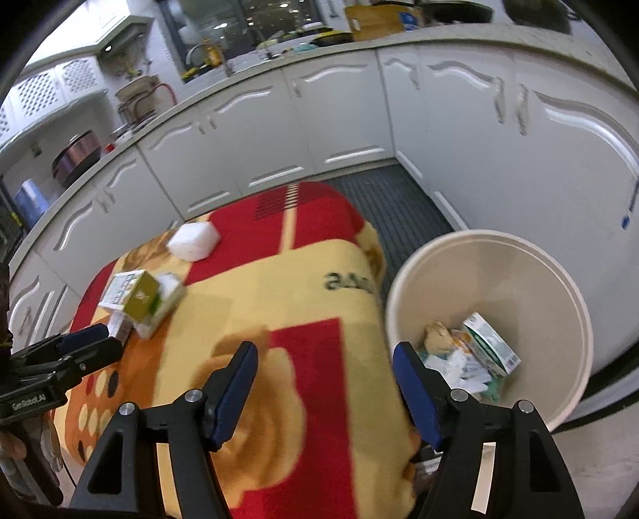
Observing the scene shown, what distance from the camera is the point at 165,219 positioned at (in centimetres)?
123.5

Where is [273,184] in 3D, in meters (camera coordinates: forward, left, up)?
(1.331, 0.276, 0.577)

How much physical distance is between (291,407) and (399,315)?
15.5 cm

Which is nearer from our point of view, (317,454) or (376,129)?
(317,454)

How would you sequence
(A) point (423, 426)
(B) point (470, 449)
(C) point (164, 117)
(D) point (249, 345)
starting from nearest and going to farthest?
(B) point (470, 449), (A) point (423, 426), (D) point (249, 345), (C) point (164, 117)

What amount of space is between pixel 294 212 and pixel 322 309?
140 mm

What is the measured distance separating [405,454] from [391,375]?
0.058m

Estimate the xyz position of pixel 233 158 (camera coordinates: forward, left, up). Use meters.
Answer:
(1.167, 0.482, 0.686)

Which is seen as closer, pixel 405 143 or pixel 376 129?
pixel 405 143

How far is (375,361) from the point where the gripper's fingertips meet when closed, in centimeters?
5.0

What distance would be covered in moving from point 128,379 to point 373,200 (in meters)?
1.150

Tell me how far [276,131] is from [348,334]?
125.4 cm

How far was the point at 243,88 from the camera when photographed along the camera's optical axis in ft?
2.849

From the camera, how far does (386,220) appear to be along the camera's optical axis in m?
1.003

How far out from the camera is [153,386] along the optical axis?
18.0 centimetres

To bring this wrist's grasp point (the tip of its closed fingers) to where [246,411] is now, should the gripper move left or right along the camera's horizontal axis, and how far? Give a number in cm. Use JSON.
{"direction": "left", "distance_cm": 5.4}

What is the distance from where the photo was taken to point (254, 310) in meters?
0.204

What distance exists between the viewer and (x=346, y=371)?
0.506 ft

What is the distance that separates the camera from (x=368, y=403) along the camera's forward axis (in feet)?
0.458

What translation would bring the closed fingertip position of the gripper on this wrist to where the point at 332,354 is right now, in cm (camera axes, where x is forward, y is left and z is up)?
(3.4, -0.6, -1.2)

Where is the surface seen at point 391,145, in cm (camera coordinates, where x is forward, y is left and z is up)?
(118.2, -39.5, 77.5)

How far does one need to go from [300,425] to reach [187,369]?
114mm

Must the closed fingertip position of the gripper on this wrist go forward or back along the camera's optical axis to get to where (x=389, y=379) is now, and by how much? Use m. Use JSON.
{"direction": "forward", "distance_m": 0.027}

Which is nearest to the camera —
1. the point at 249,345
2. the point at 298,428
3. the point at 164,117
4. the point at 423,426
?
the point at 423,426

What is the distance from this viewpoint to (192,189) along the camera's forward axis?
127.0 centimetres

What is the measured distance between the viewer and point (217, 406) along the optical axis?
7.0 cm

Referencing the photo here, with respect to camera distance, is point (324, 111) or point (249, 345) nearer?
point (249, 345)
